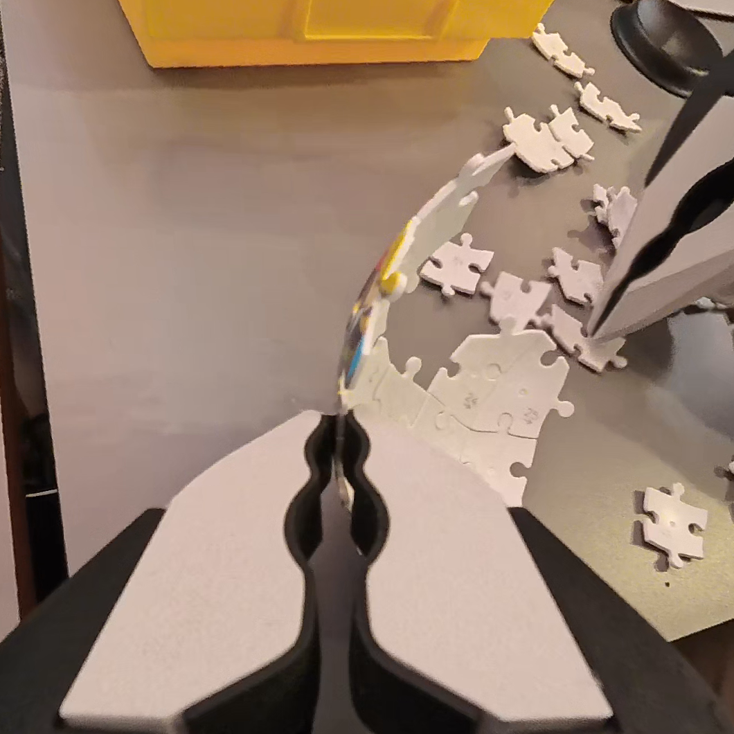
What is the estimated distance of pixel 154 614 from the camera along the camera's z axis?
6.9 cm

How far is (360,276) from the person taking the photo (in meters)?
0.246

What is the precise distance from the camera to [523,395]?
201 mm

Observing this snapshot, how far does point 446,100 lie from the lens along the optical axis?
330 millimetres

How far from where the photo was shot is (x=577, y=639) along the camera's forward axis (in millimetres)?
68

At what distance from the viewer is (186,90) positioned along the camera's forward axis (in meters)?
0.266

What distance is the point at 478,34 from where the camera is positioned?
31.4cm

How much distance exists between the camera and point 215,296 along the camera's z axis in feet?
0.710

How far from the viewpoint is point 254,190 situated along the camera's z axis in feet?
0.821
